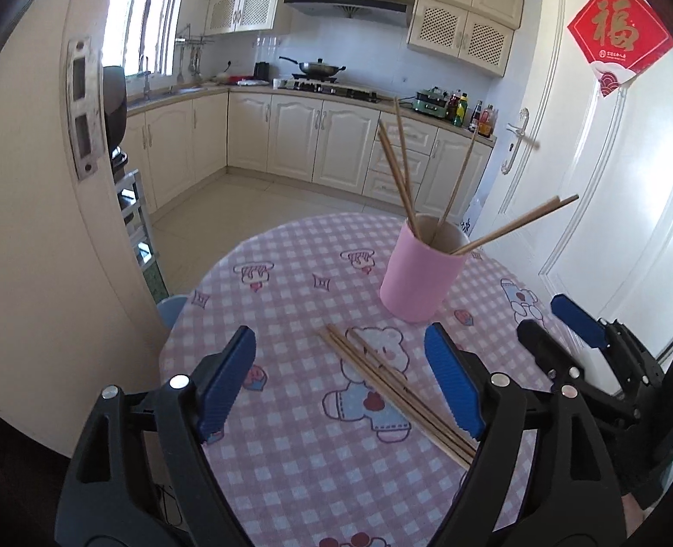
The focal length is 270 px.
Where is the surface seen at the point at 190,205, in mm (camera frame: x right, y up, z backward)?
(-1007, 457, -1601)

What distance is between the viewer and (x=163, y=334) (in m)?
0.347

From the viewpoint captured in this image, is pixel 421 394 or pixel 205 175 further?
pixel 205 175

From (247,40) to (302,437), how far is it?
109.46 inches

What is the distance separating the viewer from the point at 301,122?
5.378 ft

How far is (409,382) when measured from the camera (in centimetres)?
24.8

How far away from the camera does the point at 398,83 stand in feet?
5.545

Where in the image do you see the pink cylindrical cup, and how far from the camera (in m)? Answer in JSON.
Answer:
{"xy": [418, 274], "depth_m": 0.262}

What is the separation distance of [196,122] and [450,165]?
1748 millimetres

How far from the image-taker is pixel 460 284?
372 mm

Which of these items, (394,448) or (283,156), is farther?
(283,156)

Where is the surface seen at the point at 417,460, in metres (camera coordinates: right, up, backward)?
(0.071, -0.167, -0.186)

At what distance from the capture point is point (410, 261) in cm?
26.2

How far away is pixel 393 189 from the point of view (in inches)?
71.27

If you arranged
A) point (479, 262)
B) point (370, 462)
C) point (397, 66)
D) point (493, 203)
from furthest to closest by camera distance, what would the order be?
1. point (397, 66)
2. point (493, 203)
3. point (479, 262)
4. point (370, 462)

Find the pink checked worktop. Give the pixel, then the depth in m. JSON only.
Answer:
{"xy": [295, 466], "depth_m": 0.173}

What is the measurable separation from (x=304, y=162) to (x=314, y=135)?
9.09 inches

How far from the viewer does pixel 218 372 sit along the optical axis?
0.080 m

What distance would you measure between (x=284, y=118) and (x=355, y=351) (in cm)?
184.8
